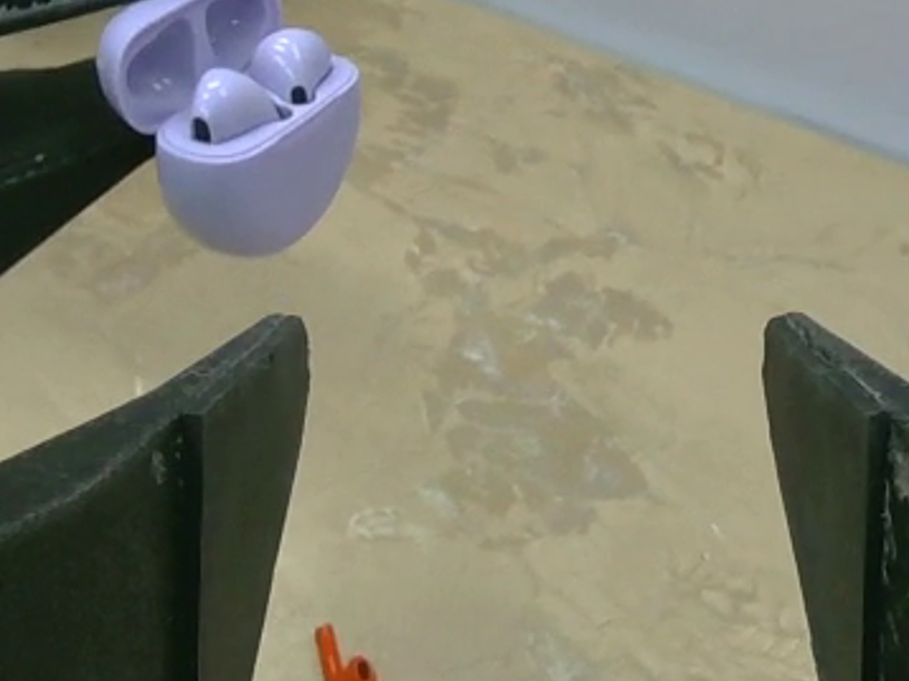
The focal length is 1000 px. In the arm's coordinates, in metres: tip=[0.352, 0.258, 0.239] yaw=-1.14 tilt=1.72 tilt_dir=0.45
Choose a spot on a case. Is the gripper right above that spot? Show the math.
Case: at (252, 163)
Going straight down, the gripper lands: below the picture
Gap right in the picture ≈ -0.050 m
Gap up in the picture ≈ 0.039 m
Picture right, in the arm's axes = (cos(yaw), sin(yaw)) = (cos(-1.14), sin(-1.14)) = (0.418, -0.909)
Picture up, in the arm's axes = (-sin(yaw), cos(yaw)) = (0.909, 0.418)
Move = gap right * picture right + gap up * picture up = -0.050 * (0.418, -0.909) + 0.039 * (0.909, 0.418) = (0.015, 0.062) m
New position = tip + move = (0.352, 0.258) + (0.015, 0.062) = (0.367, 0.320) m
Distance to move = sqrt(0.015^2 + 0.062^2) = 0.064 m
Lined up (within 0.02 m)? 0.064 >= 0.02, so no
